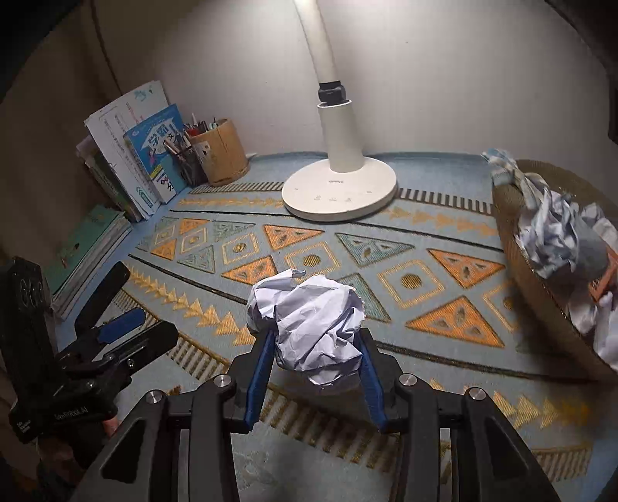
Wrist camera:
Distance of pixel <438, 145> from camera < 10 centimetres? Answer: no
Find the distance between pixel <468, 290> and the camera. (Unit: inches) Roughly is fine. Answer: roughly 7 inches
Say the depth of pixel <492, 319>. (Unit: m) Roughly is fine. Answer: roughly 0.15 metres
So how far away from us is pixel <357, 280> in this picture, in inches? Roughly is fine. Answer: roughly 8 inches
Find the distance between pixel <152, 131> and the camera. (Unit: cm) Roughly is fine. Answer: roughly 37 centimetres
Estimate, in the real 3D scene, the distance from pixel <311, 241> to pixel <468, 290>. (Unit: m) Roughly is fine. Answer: roughly 0.17 metres
